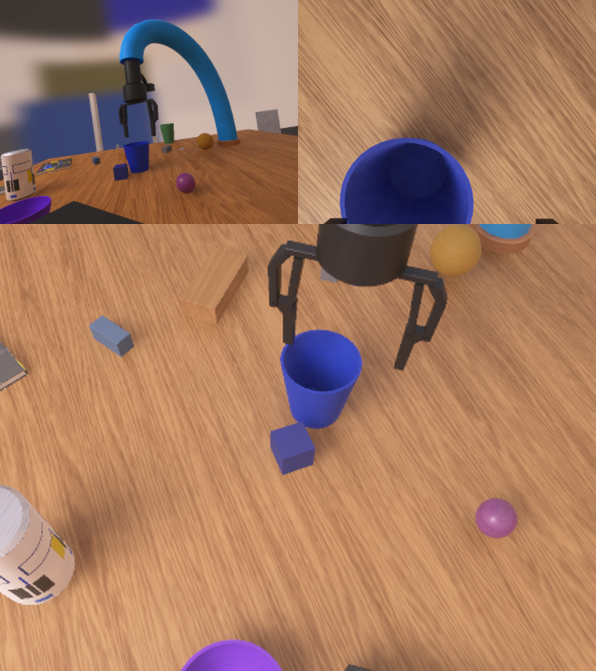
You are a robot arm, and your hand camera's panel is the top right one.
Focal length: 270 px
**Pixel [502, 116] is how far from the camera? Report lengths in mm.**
247 millimetres

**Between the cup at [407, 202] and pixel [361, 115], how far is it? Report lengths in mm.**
89 millimetres

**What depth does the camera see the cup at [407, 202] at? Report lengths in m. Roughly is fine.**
0.23 metres

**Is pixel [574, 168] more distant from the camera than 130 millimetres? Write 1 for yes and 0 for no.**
1

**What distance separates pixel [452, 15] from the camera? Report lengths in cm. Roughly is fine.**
24 centimetres

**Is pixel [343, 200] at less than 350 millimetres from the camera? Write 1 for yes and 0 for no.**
1

